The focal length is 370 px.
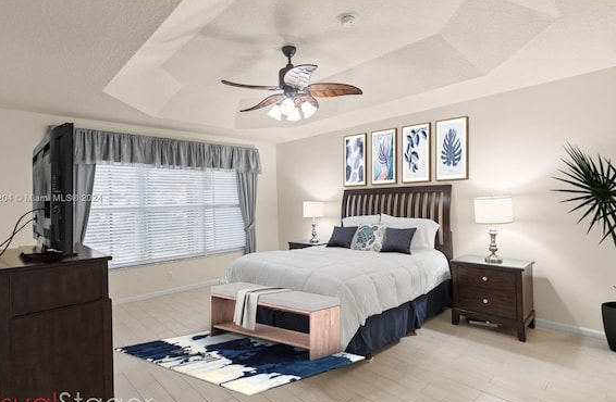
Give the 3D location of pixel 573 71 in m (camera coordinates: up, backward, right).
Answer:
(1.23, -3.50, 2.50)

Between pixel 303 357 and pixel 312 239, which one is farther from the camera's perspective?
pixel 312 239

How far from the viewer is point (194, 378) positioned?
2775mm

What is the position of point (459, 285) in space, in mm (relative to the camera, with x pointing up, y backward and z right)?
(-869, -3853, 1565)

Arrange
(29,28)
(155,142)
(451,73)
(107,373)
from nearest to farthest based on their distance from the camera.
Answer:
(107,373) → (29,28) → (451,73) → (155,142)

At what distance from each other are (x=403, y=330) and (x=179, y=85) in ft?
11.3

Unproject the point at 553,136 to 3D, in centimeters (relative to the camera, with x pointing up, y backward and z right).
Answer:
(65, -373, 246)

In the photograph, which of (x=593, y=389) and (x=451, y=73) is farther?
(x=451, y=73)

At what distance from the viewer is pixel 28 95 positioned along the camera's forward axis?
12.1 feet

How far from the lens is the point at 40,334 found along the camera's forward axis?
5.61 feet

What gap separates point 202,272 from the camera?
5814 mm

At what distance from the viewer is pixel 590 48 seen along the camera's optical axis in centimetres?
310

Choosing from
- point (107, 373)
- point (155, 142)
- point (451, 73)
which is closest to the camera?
point (107, 373)

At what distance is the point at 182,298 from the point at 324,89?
3.54m

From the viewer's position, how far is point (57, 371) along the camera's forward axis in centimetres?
175

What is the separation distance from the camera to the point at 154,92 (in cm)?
415

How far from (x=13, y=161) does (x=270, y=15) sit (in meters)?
3.42

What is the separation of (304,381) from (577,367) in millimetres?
2115

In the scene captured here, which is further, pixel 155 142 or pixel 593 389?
pixel 155 142

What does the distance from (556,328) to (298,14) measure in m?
3.79

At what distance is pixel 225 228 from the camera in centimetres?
620

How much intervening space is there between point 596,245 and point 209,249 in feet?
16.2

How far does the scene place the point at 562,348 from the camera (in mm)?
3271
